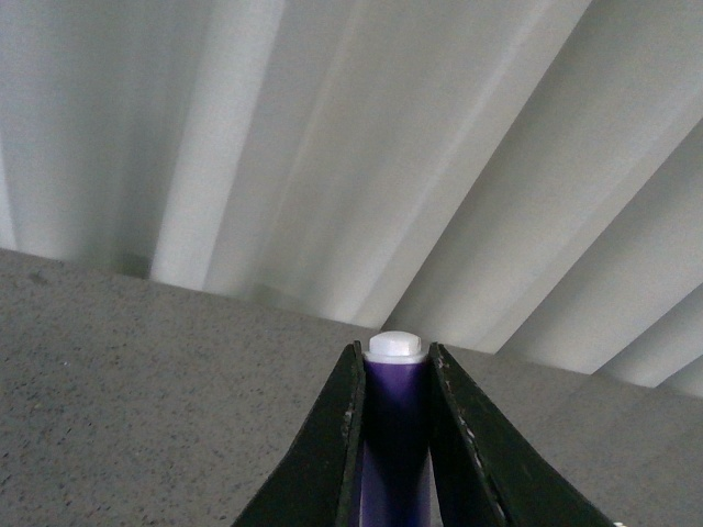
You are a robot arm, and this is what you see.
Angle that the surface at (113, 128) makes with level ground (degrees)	89 degrees
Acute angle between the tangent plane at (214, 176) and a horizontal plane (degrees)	85 degrees
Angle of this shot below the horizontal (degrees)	29 degrees
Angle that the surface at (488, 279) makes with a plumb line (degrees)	6 degrees
